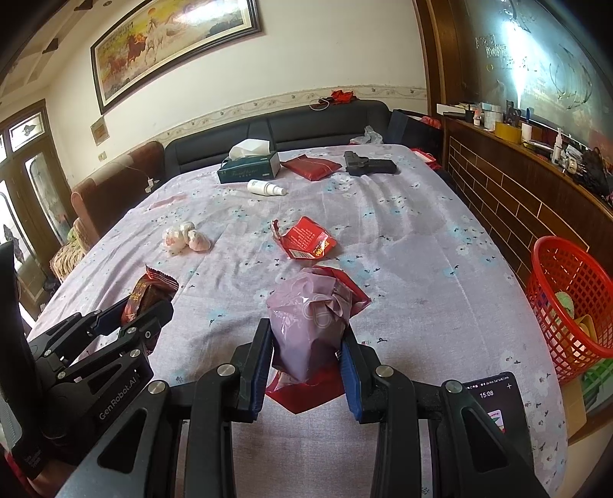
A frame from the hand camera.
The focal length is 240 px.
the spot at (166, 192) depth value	26 inches
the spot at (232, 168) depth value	21 inches
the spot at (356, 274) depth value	10 inches
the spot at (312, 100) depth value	56 inches
